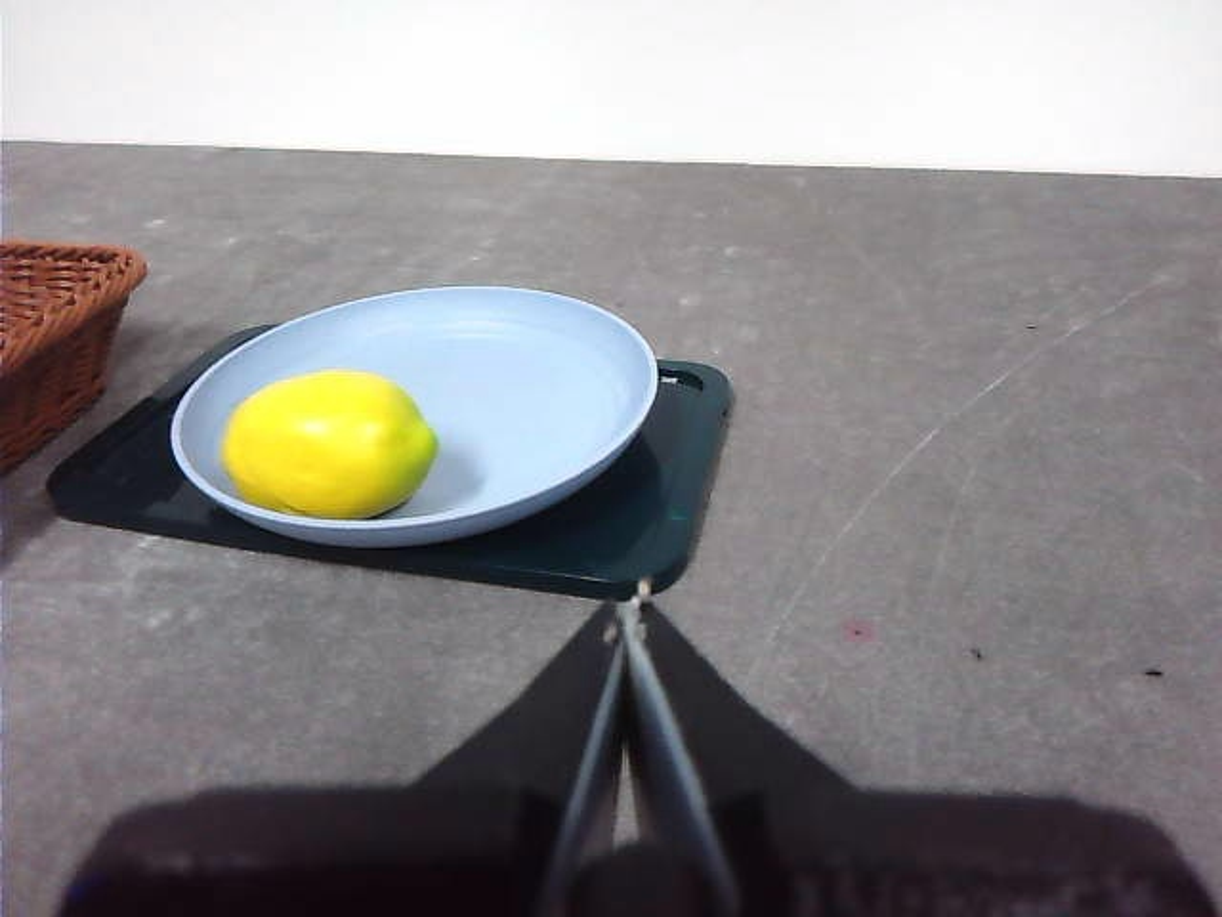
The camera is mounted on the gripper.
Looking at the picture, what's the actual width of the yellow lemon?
76 millimetres
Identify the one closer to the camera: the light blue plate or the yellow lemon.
The yellow lemon
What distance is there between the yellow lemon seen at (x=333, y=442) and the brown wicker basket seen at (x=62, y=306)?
168 millimetres
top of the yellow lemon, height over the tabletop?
60 millimetres
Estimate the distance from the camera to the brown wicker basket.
369 millimetres
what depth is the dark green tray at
330 millimetres
